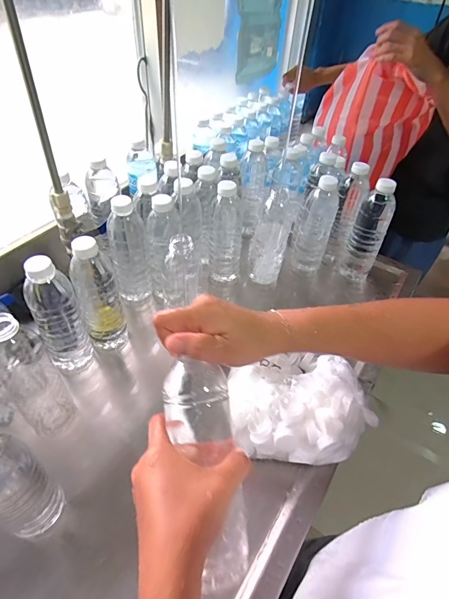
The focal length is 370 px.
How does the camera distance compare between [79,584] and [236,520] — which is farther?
[79,584]

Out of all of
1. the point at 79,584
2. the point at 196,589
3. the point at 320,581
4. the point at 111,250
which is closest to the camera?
the point at 196,589

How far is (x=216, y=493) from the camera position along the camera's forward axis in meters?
0.276

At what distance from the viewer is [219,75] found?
3.196 feet

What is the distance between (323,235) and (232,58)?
0.604m

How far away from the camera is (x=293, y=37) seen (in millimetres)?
1253

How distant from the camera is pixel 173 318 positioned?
324 mm

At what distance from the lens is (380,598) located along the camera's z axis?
261 mm

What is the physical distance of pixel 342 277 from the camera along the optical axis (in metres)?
0.765

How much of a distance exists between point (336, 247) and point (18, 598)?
754mm

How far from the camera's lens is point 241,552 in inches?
12.99

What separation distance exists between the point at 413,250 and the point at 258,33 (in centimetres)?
76.3

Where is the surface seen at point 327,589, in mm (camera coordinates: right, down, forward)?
(95, 268, 343)

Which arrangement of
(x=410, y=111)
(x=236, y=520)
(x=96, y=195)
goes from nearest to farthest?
(x=236, y=520), (x=96, y=195), (x=410, y=111)

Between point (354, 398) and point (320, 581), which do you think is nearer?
point (320, 581)

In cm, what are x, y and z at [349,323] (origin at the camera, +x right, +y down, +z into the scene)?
(12.4, 2.4, 36.5)

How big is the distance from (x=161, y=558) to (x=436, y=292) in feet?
6.985

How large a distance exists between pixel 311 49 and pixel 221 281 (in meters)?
1.024

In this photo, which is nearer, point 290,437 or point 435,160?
point 290,437

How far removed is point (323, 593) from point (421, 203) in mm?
1008

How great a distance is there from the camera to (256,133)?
3.249 ft

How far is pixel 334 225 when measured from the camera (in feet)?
2.456

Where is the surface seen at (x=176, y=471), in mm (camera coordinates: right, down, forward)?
(-38, 134, 290)
